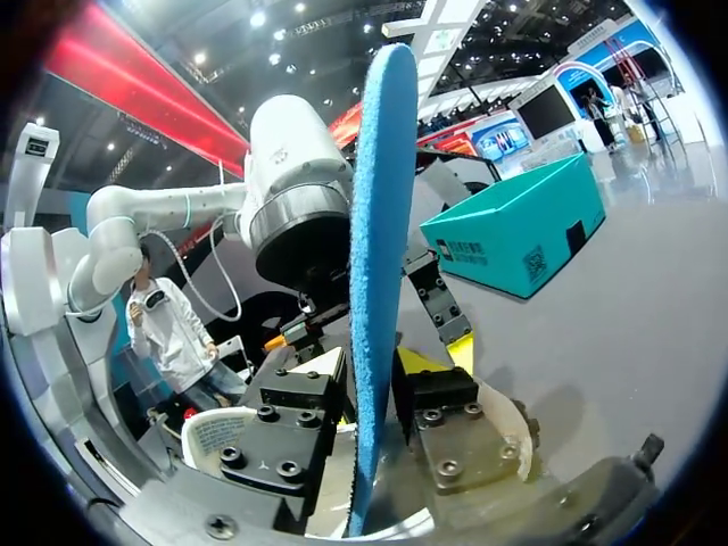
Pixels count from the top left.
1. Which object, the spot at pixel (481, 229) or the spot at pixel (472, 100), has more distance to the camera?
the spot at pixel (472, 100)
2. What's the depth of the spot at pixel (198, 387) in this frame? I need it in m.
~1.105m
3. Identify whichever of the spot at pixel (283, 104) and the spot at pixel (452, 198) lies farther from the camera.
the spot at pixel (452, 198)
